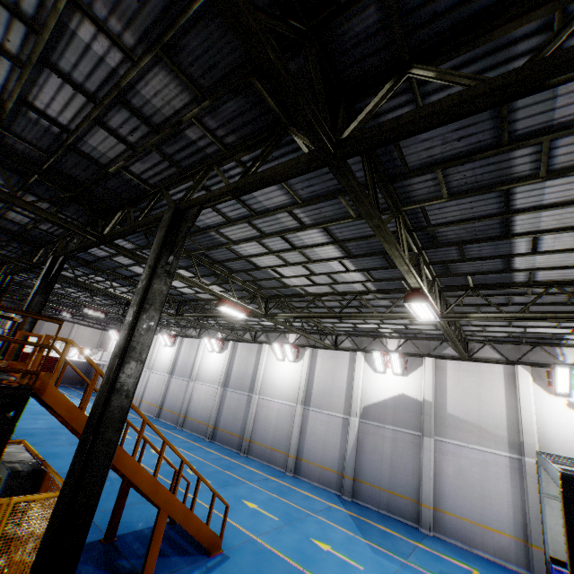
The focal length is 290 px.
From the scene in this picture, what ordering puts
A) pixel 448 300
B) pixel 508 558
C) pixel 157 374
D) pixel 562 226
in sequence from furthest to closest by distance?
pixel 157 374 > pixel 508 558 > pixel 448 300 > pixel 562 226

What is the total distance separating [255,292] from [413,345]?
32.7 feet

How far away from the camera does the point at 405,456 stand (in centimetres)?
1492

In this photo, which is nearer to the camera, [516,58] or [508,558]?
[516,58]

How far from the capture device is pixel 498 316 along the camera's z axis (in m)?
8.45

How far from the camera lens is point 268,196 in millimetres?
6801

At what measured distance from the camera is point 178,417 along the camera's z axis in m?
26.1

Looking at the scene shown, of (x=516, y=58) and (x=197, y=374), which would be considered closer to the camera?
(x=516, y=58)

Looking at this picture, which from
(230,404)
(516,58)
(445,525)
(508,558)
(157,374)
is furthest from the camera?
(157,374)

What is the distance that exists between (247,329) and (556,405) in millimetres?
18710

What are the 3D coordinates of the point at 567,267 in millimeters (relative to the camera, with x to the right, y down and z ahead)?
(7030, -484, 7199)

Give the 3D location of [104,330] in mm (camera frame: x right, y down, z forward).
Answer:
(-26789, 6385, 42125)

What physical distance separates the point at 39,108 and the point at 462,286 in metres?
11.6

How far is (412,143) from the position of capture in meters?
4.75

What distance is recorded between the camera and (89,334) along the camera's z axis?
40844mm

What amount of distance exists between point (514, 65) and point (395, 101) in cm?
137

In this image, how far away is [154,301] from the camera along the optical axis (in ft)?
17.1

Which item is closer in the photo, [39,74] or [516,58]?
[516,58]

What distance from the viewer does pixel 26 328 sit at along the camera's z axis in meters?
9.73

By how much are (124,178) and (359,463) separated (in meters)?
17.4

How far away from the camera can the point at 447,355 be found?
1554 cm

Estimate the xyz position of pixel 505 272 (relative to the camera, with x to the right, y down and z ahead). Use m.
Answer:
(6.04, -0.41, 7.94)

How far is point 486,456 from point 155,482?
14.0 meters
